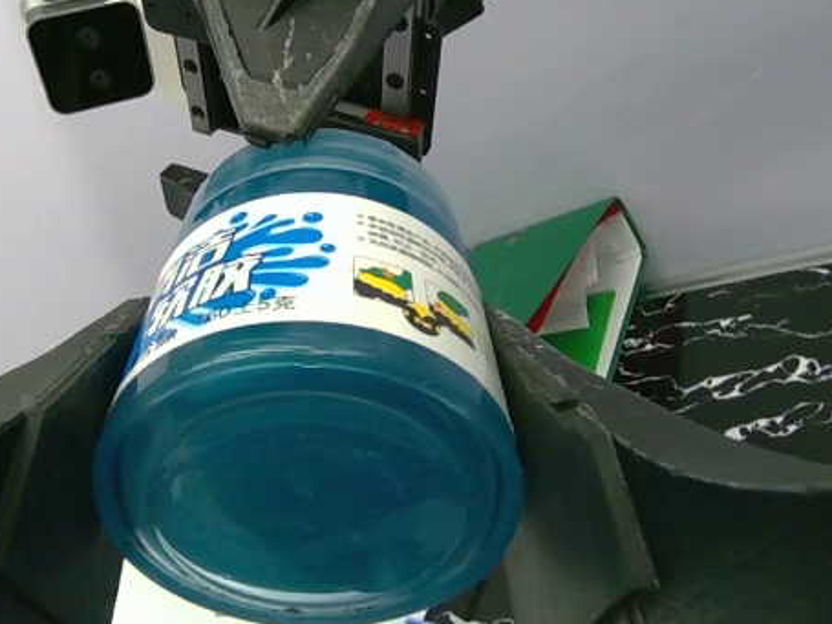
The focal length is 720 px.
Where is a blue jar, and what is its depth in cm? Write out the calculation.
Location: (309, 467)
Edges: (104, 436), (489, 341)
Span in the image = sqrt((489 - 104)**2 + (436 - 341)**2) = 397 px
True span ~ 5.7 cm
Depth = focal length * true span / span in the image = 720 * 5.7 / 397 = 10.3 cm
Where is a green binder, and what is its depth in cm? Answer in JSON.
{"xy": [565, 273], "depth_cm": 66.5}
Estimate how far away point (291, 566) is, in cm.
10.7
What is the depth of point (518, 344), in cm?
12.4
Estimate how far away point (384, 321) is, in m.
0.096
